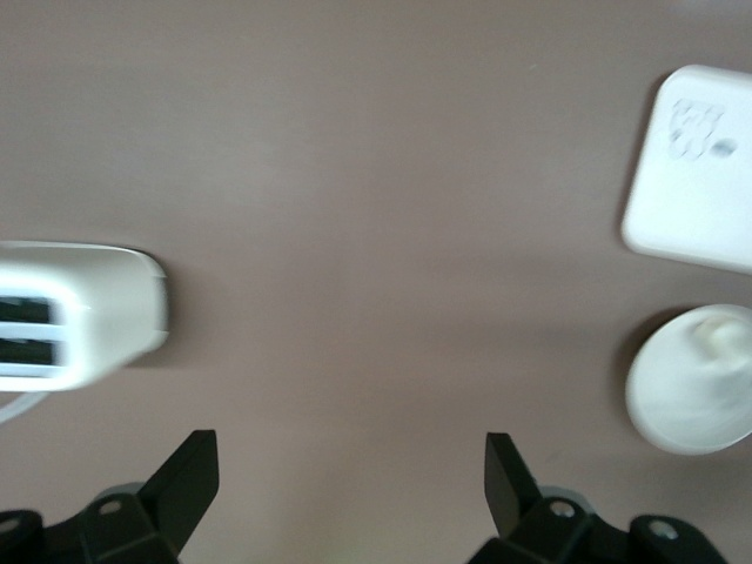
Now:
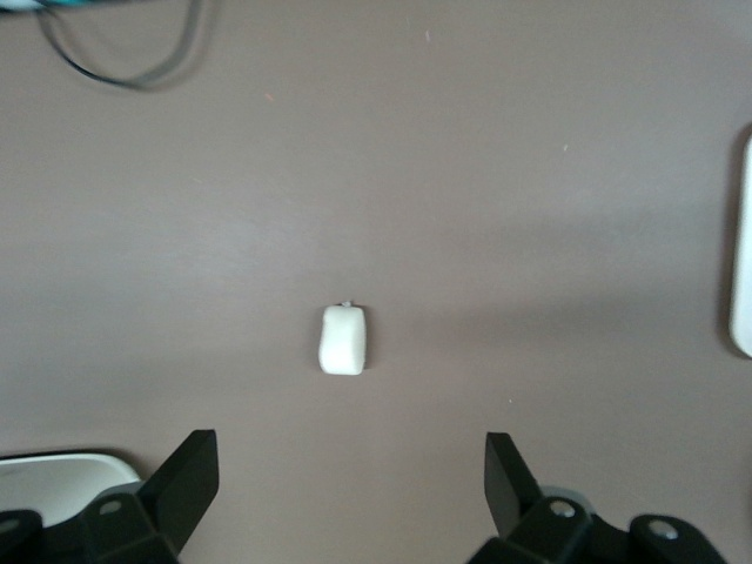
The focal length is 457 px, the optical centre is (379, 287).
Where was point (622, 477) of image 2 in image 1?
[528, 326]
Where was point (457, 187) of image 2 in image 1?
[447, 83]
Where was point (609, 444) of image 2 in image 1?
[524, 300]
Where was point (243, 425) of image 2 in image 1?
[249, 246]
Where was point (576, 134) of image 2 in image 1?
[541, 58]
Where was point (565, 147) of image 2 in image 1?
[532, 67]
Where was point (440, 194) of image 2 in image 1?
[432, 86]
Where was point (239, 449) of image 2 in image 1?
[243, 264]
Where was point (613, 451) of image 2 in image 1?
[526, 306]
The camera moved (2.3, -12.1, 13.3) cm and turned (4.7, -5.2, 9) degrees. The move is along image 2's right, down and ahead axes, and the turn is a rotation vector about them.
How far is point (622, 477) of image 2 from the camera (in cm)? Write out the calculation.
Same point in image 1: (528, 326)
Lens distortion: small
With the camera's turn undone = (528, 326) rotated by (-4.7, 5.2, -9) degrees = (584, 338)
Shift in y = 338 - 477 = -139 px
Pixels from centre = 338 - 287 = 51 px
Depth = (focal length × move down - pixels from centre × move ahead) / shift = (457 × (-12.1) - 51 × 13.3) / (-139) = (-5529.7 - 678.3) / (-139) = -6208 / (-139) = 44.7 cm
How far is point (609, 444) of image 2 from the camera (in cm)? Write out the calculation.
Same point in image 1: (524, 300)
Lens distortion: small
With the camera's turn undone = (524, 300) rotated by (-4.7, 5.2, -9) degrees = (575, 312)
Shift in y = 312 - 444 = -132 px
Pixels from centre = 312 - 287 = 25 px
Depth = (focal length × move down - pixels from centre × move ahead) / shift = (457 × (-12.1) - 25 × 13.3) / (-132) = (-5529.7 - 332.5) / (-132) = -5862.2 / (-132) = 44.4 cm
